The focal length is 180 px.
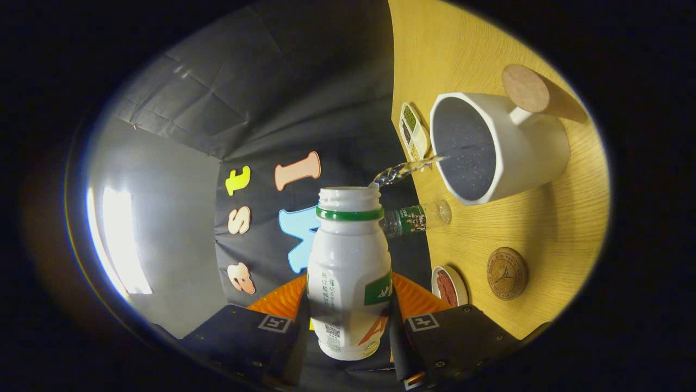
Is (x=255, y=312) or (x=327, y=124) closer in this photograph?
(x=255, y=312)

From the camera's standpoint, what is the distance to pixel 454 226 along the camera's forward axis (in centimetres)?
34.5

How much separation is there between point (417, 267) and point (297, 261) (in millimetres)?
542

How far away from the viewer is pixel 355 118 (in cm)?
77.8

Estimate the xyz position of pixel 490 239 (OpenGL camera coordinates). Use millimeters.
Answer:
(193, -58, -190)

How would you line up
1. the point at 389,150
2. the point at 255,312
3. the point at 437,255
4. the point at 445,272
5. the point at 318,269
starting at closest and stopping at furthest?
1. the point at 255,312
2. the point at 318,269
3. the point at 445,272
4. the point at 437,255
5. the point at 389,150

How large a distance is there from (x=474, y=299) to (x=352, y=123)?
90.4cm

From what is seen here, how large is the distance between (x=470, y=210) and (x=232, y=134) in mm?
1125

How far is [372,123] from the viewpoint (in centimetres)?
79.4

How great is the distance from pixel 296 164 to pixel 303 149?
0.105 meters

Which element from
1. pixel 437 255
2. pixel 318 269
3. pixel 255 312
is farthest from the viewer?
pixel 437 255

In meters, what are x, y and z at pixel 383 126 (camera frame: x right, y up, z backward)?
(0.148, 0.439, -0.803)

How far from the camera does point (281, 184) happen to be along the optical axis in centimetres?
87.4

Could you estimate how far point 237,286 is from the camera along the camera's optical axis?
830 millimetres

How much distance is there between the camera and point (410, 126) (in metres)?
0.461

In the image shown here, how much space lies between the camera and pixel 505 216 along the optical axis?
0.488 ft

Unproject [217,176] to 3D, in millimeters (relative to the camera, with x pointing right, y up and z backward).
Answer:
(-1010, 231, -1033)

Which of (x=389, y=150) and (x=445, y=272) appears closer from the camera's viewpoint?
(x=445, y=272)

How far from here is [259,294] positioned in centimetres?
78.3

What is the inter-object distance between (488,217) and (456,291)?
0.579 ft

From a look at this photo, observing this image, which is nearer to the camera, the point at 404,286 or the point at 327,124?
the point at 404,286

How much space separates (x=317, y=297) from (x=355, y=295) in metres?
0.026

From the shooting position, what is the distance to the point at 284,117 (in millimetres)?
750
